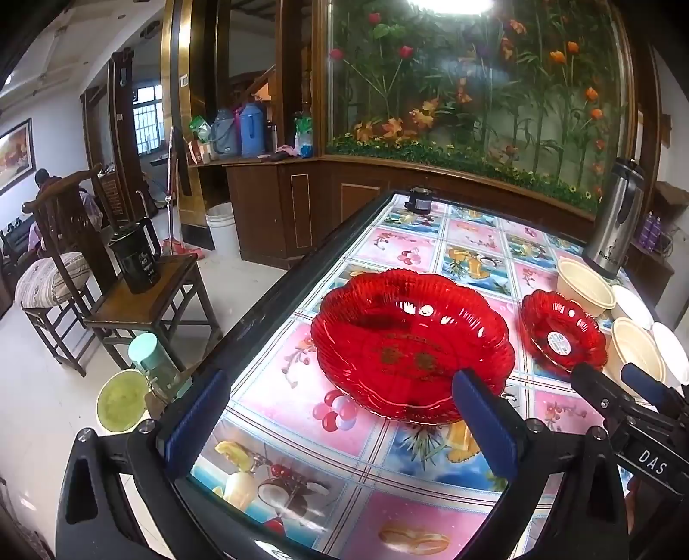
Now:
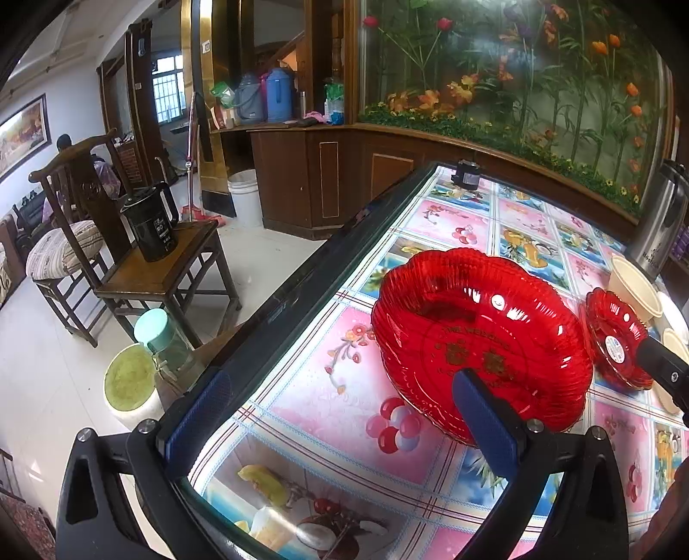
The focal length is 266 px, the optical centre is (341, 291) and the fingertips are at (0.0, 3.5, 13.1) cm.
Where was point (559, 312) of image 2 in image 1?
[482, 316]
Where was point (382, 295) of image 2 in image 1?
[322, 313]
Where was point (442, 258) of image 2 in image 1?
[377, 279]
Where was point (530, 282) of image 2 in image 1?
[458, 293]
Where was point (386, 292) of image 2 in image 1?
[328, 310]
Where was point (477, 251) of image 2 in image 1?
[410, 271]
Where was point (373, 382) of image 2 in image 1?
[319, 378]
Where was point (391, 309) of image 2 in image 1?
[333, 323]
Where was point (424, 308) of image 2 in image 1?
[363, 321]
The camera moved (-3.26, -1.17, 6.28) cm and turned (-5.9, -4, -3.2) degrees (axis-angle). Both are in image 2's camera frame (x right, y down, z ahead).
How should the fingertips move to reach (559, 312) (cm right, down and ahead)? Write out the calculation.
In image 1: (482, 316)
Lens distortion: too large to triangulate
Depth ~ 19.8 cm
Right of the camera ~ 21.8 cm
Down from the camera ~ 2.1 cm
From the fingertips = (right, down, depth) - fingertips = (21.8, 2.1, 19.8) - (0.0, 3.5, 13.1) = (21.8, -1.4, 6.7) cm
Between the fingers? no
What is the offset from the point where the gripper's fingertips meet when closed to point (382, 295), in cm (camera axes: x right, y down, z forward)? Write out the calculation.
In image 1: (322, 313)
Lens distortion: small
Corrected for the turn = (322, 313) rotated by (5.9, 4, 3.2) degrees = (340, 285)
Parallax in x = 340 - 382 = -42 px
Pixels from centre = 340 - 341 = -1 px
Depth = (focal length * move right - pixels from centre * move ahead) / parallax = (266 * (-3.26) - (-1) * 6.28) / (-42) = (-867.16 - (-6.28)) / (-42) = -860.88 / (-42) = 20.5 cm
Right of the camera = (x - centre x) * depth / focal length = (382 - 341) * 20.5 / 266 = 3.2 cm
Down from the camera = (y - centre y) * depth / focal length = (295 - 291) * 20.5 / 266 = 0.3 cm
From the fingertips = (right, down, depth) - fingertips = (3.2, 0.3, 20.5) - (0.0, 3.5, 13.1) = (3.2, -3.2, 7.4) cm
Between the fingers? no
